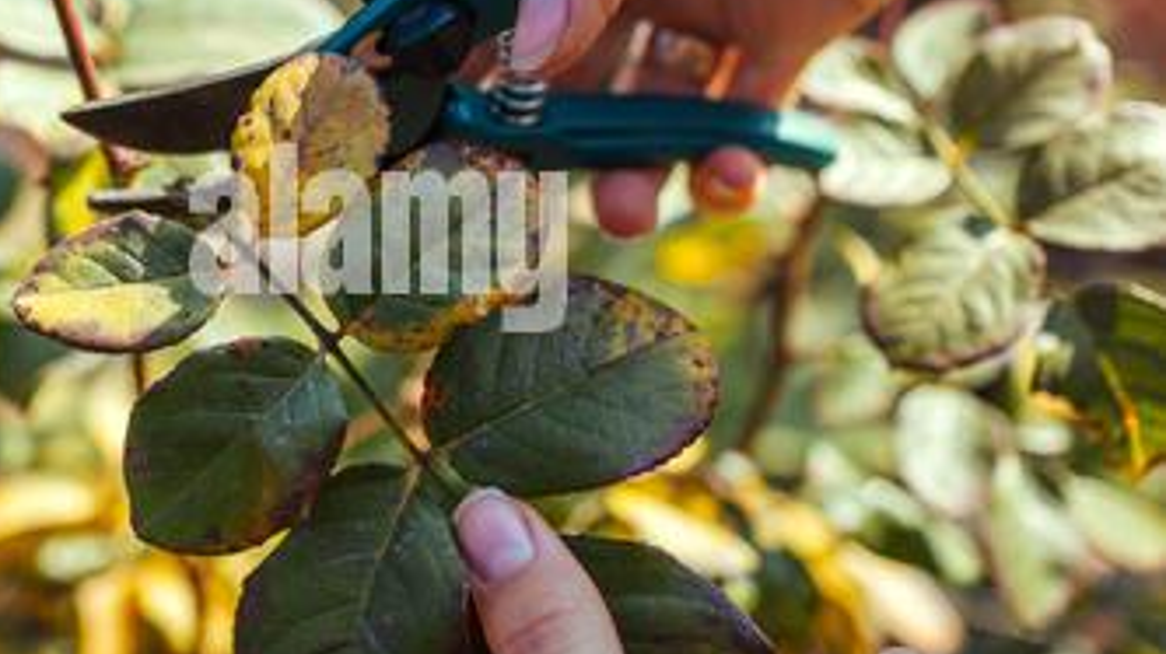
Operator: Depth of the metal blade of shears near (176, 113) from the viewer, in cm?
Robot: 57.6
